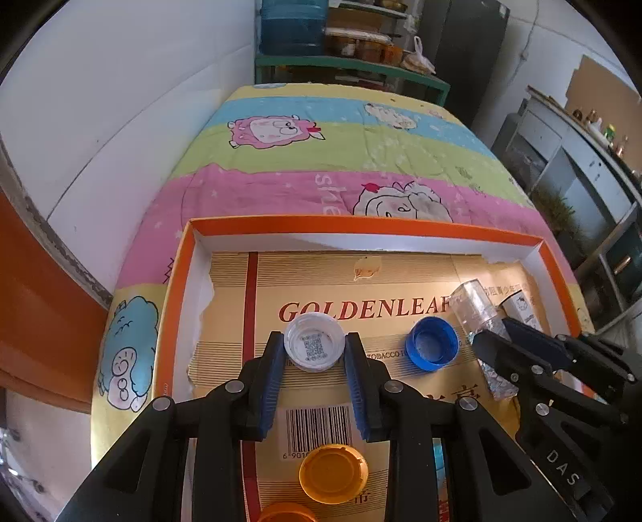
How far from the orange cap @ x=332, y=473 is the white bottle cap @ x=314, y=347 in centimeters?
6.4 centimeters

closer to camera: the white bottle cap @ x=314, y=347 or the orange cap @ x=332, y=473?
The orange cap

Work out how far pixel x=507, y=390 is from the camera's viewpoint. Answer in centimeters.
10.4 centimeters

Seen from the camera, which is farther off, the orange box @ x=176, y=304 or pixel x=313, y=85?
Pixel x=313, y=85

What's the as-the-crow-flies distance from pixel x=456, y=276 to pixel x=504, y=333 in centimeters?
5.9 centimeters

